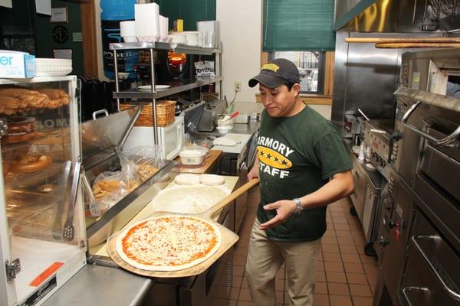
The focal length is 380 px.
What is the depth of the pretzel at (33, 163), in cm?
124.8
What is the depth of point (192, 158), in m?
2.711
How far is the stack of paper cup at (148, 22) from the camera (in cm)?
243.2
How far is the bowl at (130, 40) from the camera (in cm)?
250.4
